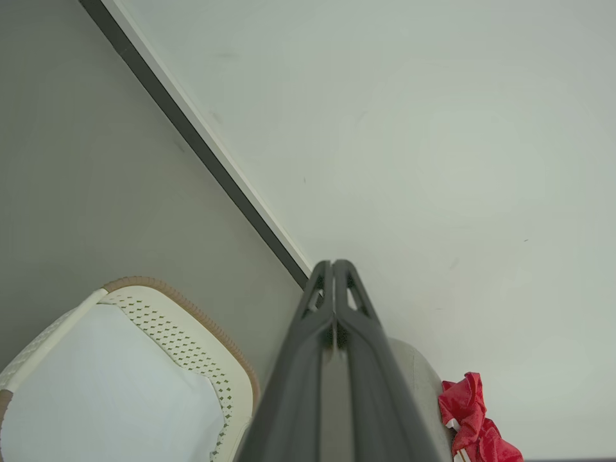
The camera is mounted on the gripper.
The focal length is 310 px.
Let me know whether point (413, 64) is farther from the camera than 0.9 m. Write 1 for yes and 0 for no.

0

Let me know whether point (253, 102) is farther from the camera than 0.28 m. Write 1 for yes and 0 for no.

1

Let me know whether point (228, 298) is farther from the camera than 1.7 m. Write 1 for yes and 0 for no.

0

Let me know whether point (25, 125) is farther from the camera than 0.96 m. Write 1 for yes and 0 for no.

0

